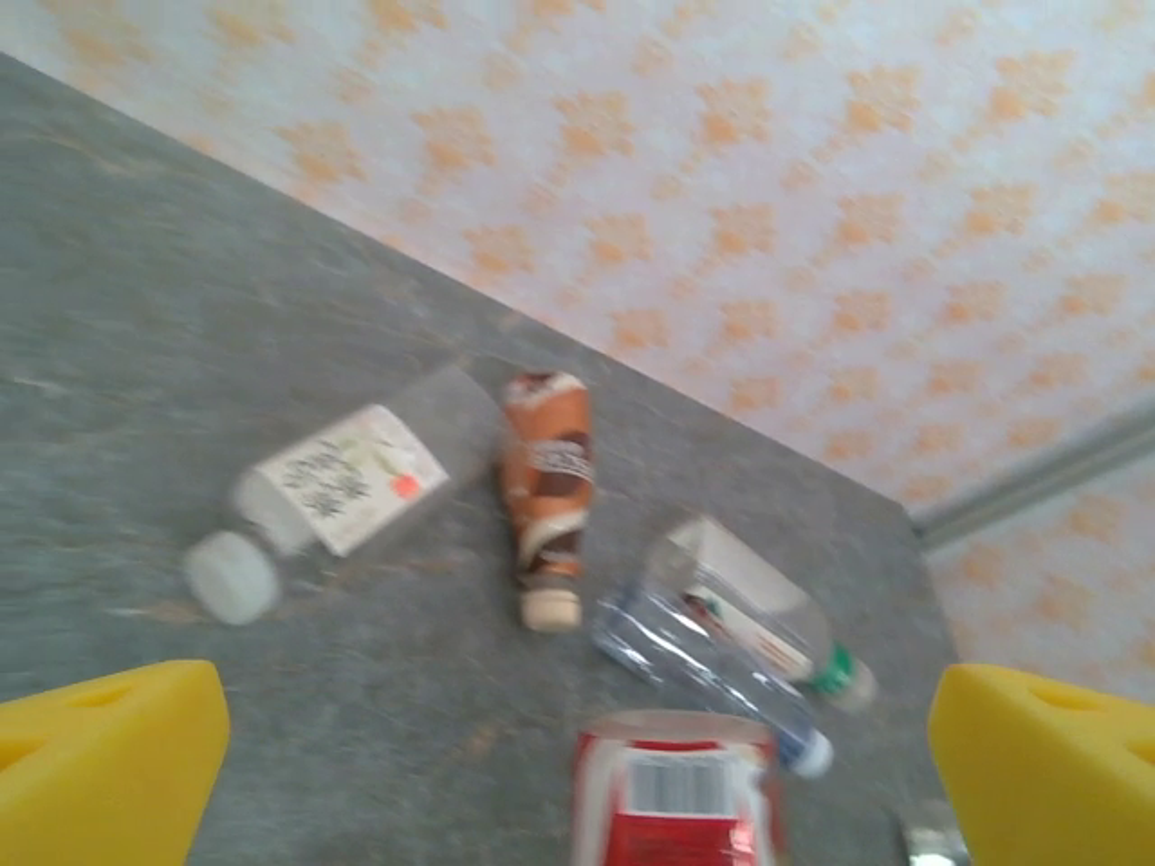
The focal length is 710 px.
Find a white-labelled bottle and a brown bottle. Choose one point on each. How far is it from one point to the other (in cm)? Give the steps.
White-labelled bottle: at (343, 491), depth ≈ 34.5 cm
Brown bottle: at (547, 468), depth ≈ 43.8 cm
Gap across the image ≈ 9.7 cm
Depth gap = 43.8 - 34.5 = 9.3 cm
Distance = √(gap across the image² + depth gap²) = √(9.7² + 9.3²) = 13.4 cm
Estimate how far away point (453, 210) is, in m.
0.53
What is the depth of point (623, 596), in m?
0.45
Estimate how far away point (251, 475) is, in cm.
33.2
